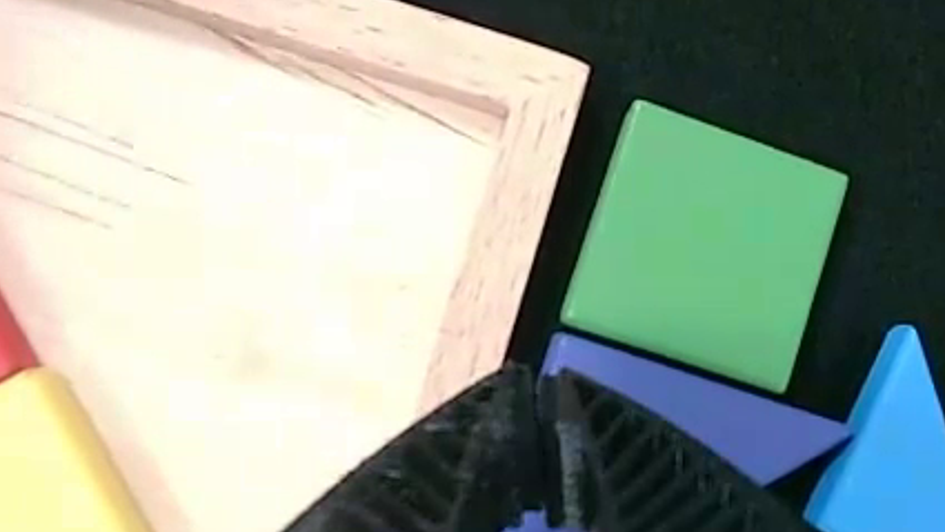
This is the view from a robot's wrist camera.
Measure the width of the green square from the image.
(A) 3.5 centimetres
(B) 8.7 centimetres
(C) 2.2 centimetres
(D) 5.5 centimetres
A
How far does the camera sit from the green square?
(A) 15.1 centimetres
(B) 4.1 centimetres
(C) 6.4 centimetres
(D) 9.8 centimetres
A
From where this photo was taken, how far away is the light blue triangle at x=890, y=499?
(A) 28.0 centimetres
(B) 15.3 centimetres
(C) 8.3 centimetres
B
